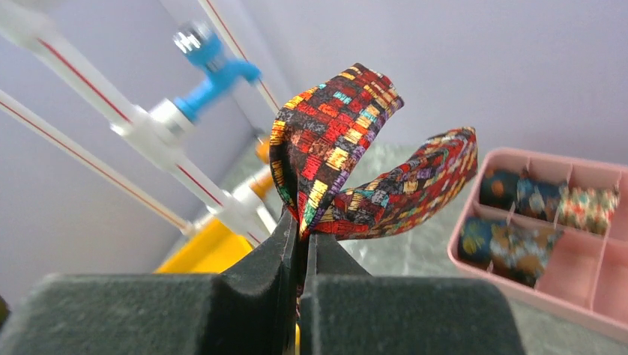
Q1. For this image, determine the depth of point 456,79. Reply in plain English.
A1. That's 0.562 m.

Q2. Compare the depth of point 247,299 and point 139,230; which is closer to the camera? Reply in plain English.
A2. Point 247,299, by the look of it.

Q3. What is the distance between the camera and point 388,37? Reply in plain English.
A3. Looks like 0.562 m.

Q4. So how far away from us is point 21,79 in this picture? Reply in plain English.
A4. Maybe 0.621 m.

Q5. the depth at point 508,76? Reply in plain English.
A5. About 0.506 m.

